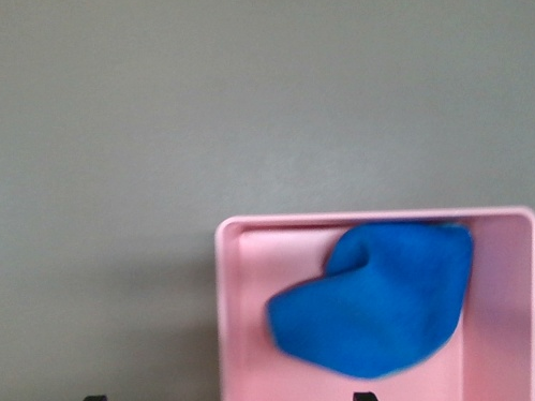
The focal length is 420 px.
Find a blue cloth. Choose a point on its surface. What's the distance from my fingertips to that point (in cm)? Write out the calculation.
Where the fingertips would meet: pixel (232, 399), depth: about 16.4 cm
Blue cloth: pixel (382, 310), depth: about 35.3 cm
Ahead = object depth - fingertip depth = 35.3 - 16.4 = 18.9 cm
Right of the fingertips: about 11.5 cm
Down from the fingertips: about -0.7 cm
Distance = sqrt(ahead^2 + right^2 + down^2) = sqrt(18.9^2 + 11.5^2 + (-0.7)^2) = 22.1 cm
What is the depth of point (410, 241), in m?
0.360
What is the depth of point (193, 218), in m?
0.412
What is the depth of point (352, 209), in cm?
41.0
